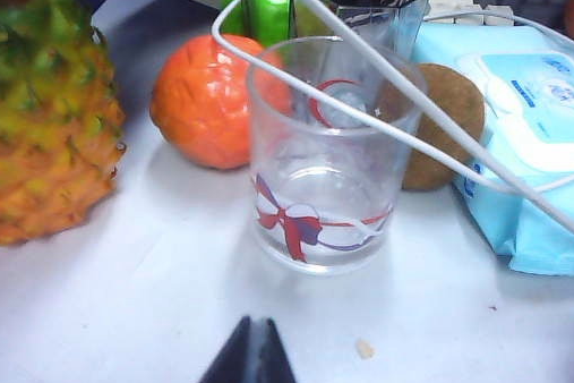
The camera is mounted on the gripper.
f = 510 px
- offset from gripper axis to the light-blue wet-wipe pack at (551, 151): 136 mm right, 68 mm down.
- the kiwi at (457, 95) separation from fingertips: 198 mm.
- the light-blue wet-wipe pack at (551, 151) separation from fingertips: 225 mm.
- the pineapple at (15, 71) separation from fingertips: 158 mm.
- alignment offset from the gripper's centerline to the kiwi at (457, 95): 85 mm right, 39 mm down.
